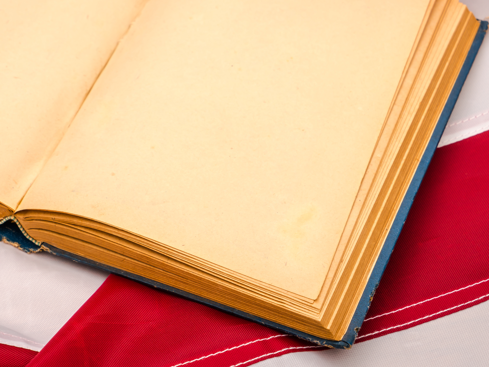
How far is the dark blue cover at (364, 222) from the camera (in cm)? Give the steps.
Edge pixels: (55, 253), (487, 22)
Actual size: about 21.3 cm
Size in pixels = sqrt((487 - 55)^2 + (253 - 22)^2) = 490 px
Focal length: about 1500 px
Distance from the camera = focal length * actual size / size in pixels = 1500 * 21.3 / 490 = 65.2 cm
